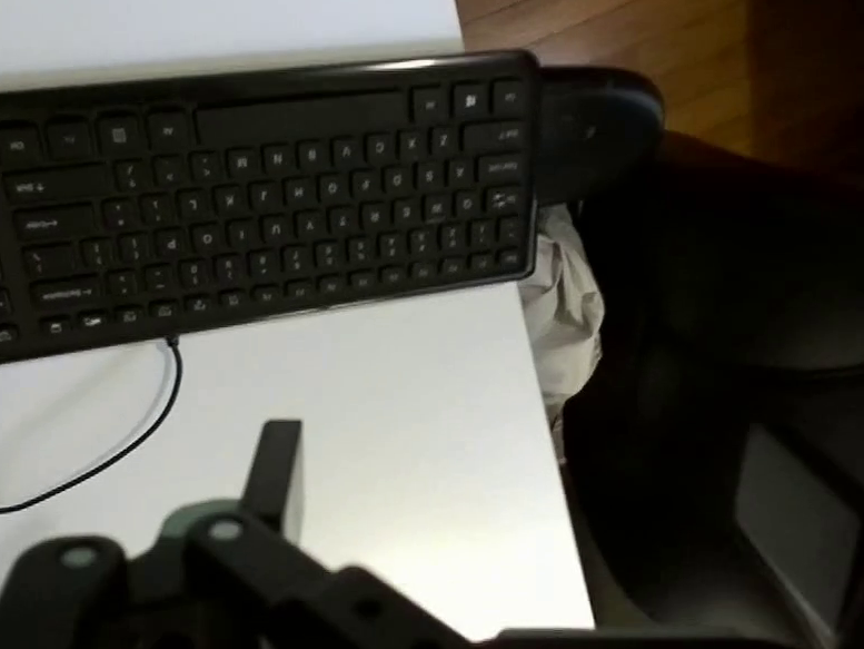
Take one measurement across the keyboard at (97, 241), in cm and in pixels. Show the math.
Actual size ≈ 13.4 cm
Edge pixels: (84, 87), (107, 344)
Apparent size = √((107 - 84)² + (344 - 87)²) = 258 px
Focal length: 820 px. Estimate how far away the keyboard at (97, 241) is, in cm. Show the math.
Depth = focal length · actual size / apparent size = 820 · 13.4 / 258 = 42.6 cm
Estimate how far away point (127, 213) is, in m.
0.419
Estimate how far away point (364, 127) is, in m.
0.438
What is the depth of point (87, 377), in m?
0.475
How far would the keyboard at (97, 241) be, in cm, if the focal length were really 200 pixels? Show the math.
Depth = focal length · actual size / apparent size = 200 · 13.4 / 258 = 10.4 cm
